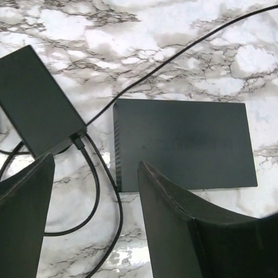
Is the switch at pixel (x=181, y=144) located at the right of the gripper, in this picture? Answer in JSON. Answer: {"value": true}
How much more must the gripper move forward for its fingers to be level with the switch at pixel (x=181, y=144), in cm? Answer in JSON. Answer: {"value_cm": 8.5}
